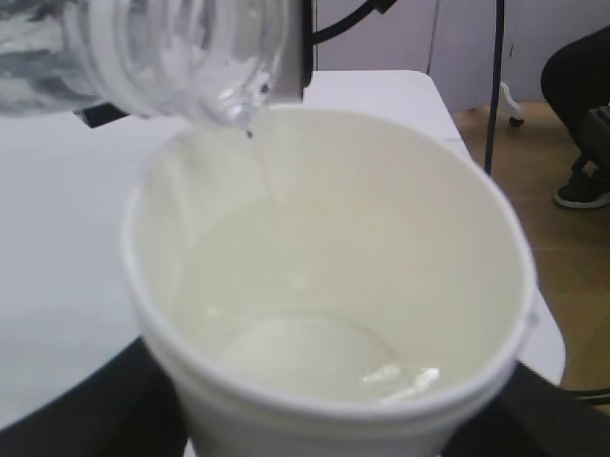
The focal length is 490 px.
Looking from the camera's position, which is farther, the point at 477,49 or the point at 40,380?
the point at 477,49

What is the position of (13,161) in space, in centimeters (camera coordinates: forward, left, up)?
(41.7, 24.9, 5.7)

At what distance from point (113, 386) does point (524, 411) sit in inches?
2.24

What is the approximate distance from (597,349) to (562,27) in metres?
1.43

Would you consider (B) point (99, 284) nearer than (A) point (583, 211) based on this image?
Yes

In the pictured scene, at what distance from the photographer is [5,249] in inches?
12.62

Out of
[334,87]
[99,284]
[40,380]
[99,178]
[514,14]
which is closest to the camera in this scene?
[40,380]

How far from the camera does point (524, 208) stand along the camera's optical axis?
1.70 meters

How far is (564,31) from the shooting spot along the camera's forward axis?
2032 millimetres

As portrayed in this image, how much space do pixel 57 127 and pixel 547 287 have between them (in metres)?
1.33

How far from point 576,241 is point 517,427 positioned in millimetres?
1701

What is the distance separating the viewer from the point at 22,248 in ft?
1.05

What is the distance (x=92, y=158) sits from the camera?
16.46 inches

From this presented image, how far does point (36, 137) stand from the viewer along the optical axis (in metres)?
0.46

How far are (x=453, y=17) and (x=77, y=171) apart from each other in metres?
1.90

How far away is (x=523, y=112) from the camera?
2.29 m

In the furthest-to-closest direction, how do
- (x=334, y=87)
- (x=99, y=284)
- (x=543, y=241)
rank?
(x=543, y=241), (x=334, y=87), (x=99, y=284)

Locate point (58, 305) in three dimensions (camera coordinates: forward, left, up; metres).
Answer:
(0.280, 0.140, -0.043)

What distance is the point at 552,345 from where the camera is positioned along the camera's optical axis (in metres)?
0.26

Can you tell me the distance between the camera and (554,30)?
2029 millimetres

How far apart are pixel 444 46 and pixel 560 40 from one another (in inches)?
20.07

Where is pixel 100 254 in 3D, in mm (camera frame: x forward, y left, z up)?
(315, 131, -17)

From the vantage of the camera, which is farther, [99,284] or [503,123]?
[503,123]
